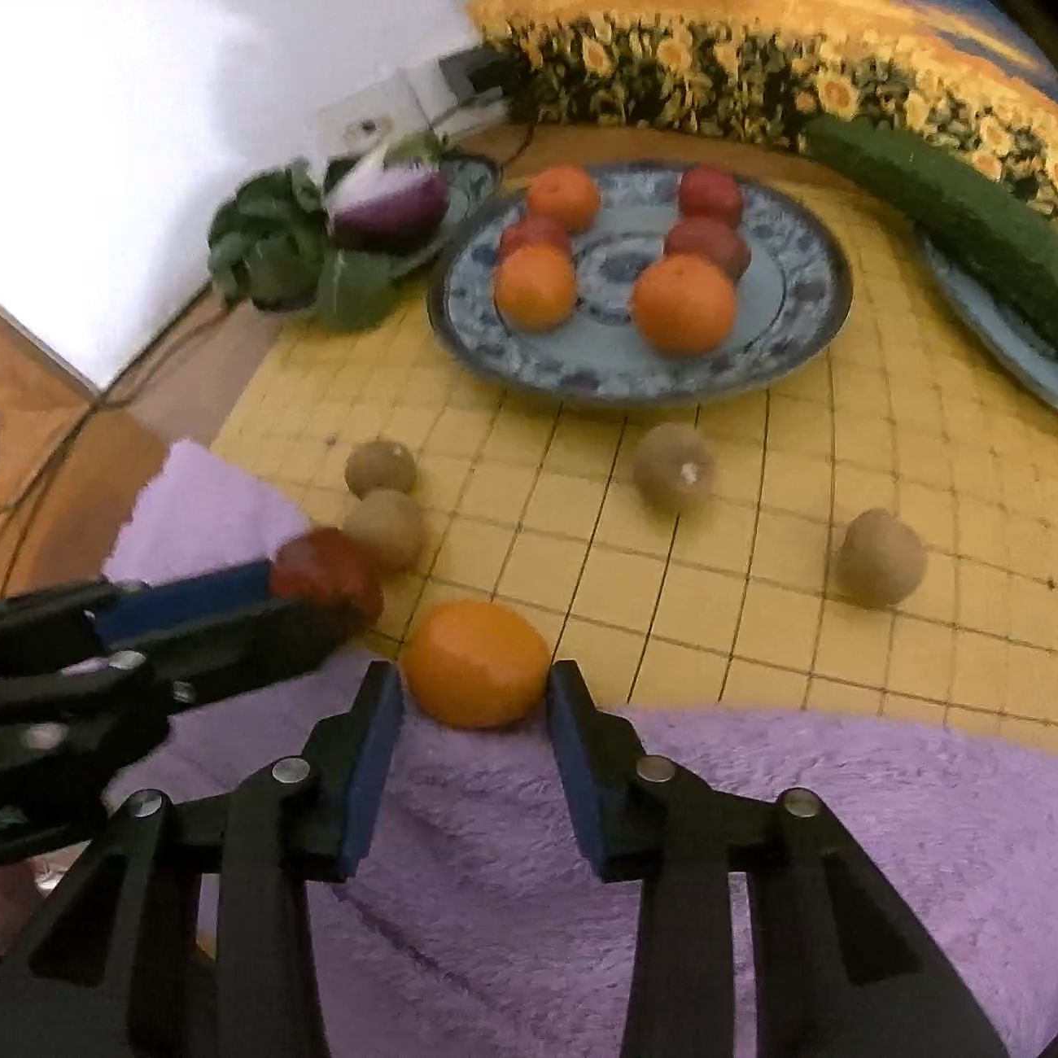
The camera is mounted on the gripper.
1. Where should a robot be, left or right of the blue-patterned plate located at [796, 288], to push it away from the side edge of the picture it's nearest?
right
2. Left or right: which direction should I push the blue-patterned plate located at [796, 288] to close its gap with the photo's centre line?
left
